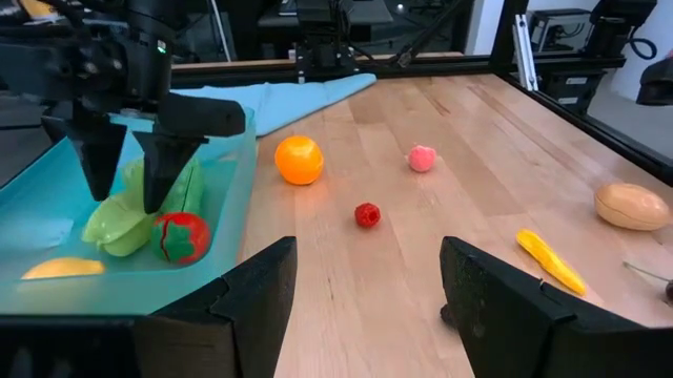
Pixel (564, 152) is how far from the camera? Report lengths in centimeters. Roughly is fine.
About 45cm from the camera.
Depth reading at pixel (16, 156)? Report lengths in centimeters. Roughly is fine.
209cm.
Pixel (355, 295) is how far from pixel (299, 289)? Report lengths in centimeters. Roughly is fine.
Somewhere around 5cm.
How far into the scene is pixel (299, 289), counting from the camera? Report lengths in centimeters. Roughly is fine.
Somewhere near 27cm.
What's the straight distance from pixel (248, 96) over to pixel (16, 156)? Report lengths in centimeters. Roughly is fine.
Close to 236cm.
Which is farther away in this picture, pixel (248, 96) or pixel (355, 295)?
Probably pixel (248, 96).
